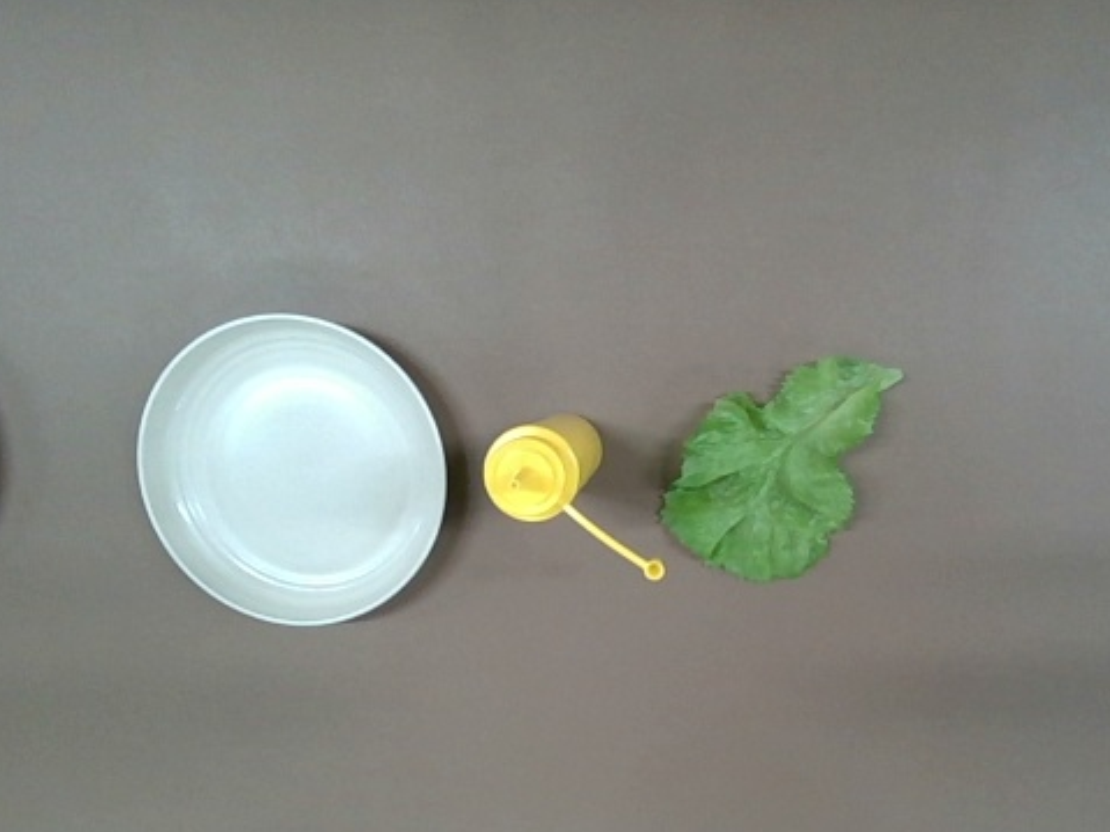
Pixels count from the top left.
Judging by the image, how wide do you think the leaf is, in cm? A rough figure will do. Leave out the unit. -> 10
